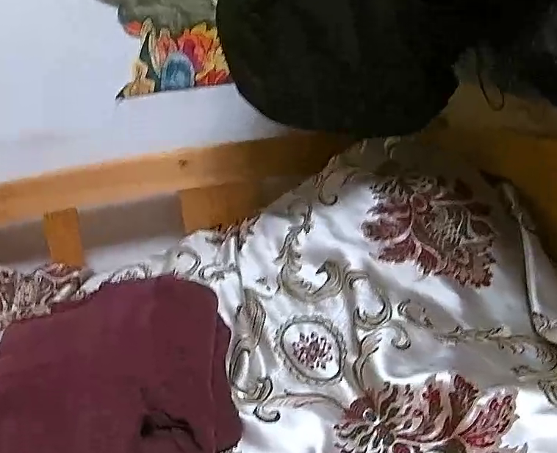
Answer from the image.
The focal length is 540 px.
Question: How far off is the point at (350, 419) from whoever took this picture in inches? Round it.
Answer: roughly 16 inches

Question: Does the point at (442, 204) appear deeper in the image than the point at (456, 359)? (Y/N)
Answer: Y

Question: please estimate depth for the point at (392, 383)
I need it in inches. Round it.
Answer: roughly 16 inches

